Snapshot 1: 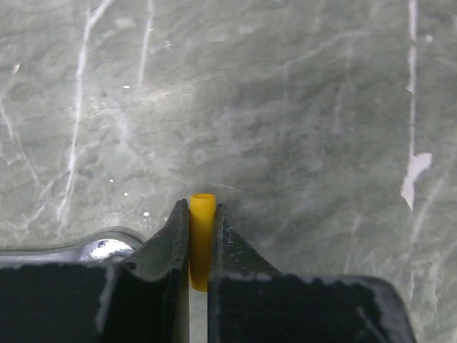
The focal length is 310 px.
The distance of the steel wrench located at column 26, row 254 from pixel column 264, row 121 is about 15.1 centimetres.
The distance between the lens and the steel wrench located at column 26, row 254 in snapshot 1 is 16.8 centimetres.
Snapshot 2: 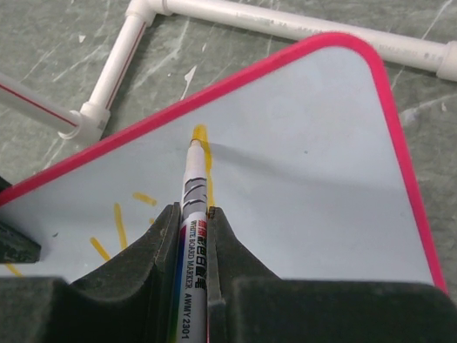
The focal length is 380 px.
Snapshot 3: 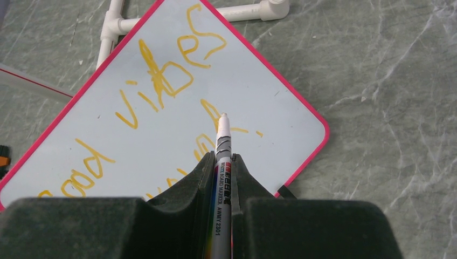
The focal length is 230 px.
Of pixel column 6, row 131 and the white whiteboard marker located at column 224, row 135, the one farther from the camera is pixel column 6, row 131.
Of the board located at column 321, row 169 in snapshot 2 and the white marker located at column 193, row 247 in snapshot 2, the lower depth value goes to the white marker.
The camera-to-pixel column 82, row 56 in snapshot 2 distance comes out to 48.8 centimetres.
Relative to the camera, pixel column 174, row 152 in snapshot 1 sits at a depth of 16.4 centimetres.
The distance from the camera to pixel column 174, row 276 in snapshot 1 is 6.7 centimetres.
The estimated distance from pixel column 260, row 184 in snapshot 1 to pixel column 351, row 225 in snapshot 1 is 5.8 centimetres.
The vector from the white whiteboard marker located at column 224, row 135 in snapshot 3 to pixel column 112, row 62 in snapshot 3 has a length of 19.6 centimetres.
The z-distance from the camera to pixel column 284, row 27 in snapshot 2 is 39.0 centimetres.
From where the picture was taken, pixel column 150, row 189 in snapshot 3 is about 30.0 centimetres away.
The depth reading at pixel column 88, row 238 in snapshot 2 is 20.5 centimetres.
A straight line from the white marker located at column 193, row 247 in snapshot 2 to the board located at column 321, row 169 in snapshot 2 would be 9.1 centimetres long.
